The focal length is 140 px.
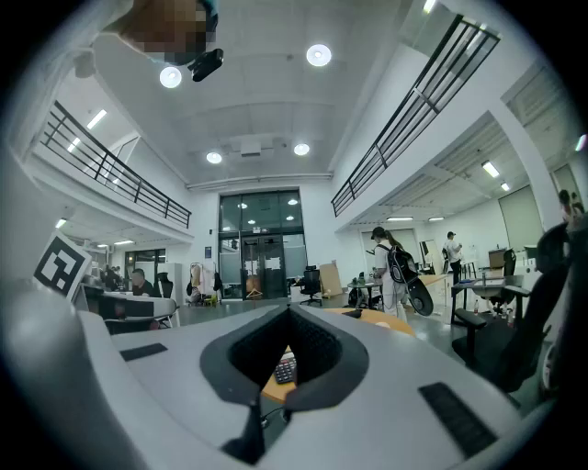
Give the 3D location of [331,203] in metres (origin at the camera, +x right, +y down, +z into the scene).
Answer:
(1.659, -1.398, 5.412)

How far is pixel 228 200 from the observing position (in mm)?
5499

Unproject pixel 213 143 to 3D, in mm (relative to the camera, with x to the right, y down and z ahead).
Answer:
(-2553, -3137, 3743)

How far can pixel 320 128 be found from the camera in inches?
144.87

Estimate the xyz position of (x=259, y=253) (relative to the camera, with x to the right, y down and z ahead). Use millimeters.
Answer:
(-1162, 611, 5123)

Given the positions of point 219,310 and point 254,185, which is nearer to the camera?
point 219,310

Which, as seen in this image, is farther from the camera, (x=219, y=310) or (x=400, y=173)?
(x=219, y=310)

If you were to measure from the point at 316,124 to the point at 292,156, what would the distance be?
148.0 cm

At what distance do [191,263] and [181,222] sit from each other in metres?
1.590

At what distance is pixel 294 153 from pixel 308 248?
3534mm

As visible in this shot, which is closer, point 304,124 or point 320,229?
point 304,124

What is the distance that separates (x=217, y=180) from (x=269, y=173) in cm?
216.0

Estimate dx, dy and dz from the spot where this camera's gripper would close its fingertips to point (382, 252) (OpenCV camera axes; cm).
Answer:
(118.7, 14.2, 146.9)

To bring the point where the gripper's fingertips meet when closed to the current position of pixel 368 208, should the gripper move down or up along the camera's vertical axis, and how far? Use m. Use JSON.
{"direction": "up", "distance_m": 0.759}

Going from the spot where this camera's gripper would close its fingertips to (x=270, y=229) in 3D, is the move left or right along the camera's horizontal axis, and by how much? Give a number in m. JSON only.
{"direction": "left", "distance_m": 0.766}

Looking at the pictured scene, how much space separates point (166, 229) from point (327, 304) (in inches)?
206.00

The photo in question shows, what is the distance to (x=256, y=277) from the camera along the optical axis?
4.919 metres

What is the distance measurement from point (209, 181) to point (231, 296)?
15.395 ft

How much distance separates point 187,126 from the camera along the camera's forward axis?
9.498ft

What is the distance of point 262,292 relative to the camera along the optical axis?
4.814 meters

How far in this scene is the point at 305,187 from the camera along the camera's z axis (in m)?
5.529

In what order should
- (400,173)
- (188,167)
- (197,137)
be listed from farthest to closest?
(188,167)
(197,137)
(400,173)

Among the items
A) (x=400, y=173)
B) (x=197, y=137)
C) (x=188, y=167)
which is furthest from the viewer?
(x=188, y=167)

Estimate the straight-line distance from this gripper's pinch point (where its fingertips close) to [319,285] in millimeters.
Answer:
4082

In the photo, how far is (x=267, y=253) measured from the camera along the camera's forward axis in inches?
202.93

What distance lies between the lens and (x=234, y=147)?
402.4cm

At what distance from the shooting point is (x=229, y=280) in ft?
15.832
